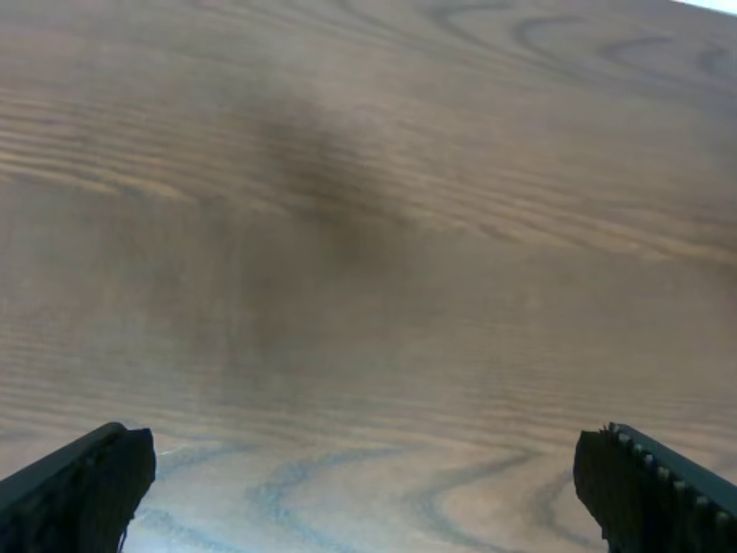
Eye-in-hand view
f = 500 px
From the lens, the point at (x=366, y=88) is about 470 mm away.
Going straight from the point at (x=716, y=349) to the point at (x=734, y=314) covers 47 mm.
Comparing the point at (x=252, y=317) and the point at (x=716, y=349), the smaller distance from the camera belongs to the point at (x=252, y=317).
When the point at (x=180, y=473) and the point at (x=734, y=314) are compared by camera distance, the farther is the point at (x=734, y=314).
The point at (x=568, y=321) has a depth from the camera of 435 mm.
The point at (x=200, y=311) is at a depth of 375 mm.
